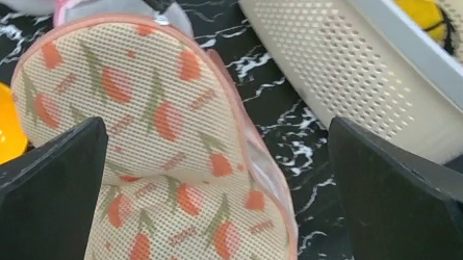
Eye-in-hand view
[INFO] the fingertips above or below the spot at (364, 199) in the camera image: Above
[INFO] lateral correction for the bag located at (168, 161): Left
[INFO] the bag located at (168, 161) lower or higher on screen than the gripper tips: Lower
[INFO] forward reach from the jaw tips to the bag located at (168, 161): 6.3 centimeters
